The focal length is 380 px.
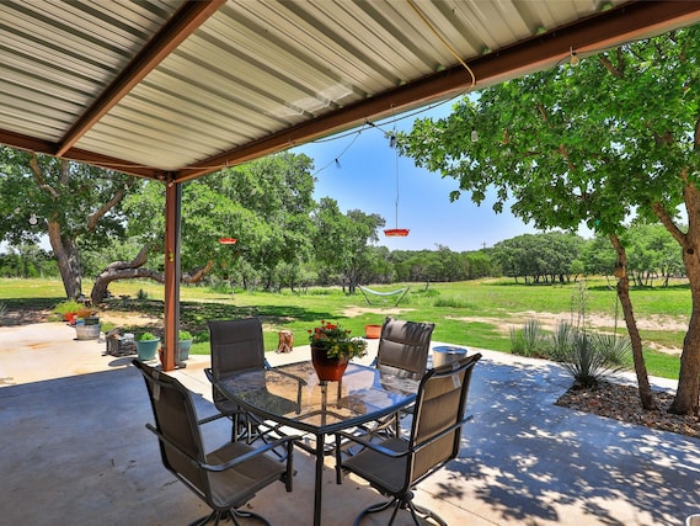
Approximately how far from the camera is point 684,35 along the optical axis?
270cm

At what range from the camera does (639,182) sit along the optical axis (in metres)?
2.91

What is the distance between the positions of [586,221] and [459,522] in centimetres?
273

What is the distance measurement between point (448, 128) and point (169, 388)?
3289 millimetres

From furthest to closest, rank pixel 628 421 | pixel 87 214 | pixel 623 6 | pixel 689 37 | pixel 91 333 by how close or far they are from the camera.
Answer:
pixel 87 214 > pixel 91 333 > pixel 628 421 > pixel 689 37 > pixel 623 6

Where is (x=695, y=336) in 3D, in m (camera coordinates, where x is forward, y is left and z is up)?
(3.33, -2.94, -0.63)

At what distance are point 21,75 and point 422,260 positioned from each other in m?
9.95

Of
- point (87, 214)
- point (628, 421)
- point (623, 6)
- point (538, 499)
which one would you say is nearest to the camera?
point (623, 6)

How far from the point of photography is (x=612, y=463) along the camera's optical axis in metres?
2.57

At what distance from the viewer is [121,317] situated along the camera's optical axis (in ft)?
29.6

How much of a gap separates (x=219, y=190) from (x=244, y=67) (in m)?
6.47

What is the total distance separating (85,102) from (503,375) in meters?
4.89

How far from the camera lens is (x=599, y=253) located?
260 inches

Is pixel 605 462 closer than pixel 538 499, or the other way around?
pixel 538 499

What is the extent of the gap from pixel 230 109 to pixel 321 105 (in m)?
0.67

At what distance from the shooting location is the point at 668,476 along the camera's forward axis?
2.41 m

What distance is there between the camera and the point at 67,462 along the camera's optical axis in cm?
239

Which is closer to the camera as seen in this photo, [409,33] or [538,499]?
[409,33]

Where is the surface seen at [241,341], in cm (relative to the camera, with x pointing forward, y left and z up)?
(267, 76, -55)

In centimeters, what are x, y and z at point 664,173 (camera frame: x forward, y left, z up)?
(277, -223, 64)

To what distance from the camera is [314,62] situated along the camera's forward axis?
6.90 ft

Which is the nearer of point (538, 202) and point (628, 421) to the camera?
point (628, 421)

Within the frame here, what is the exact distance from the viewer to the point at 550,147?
11.1 feet
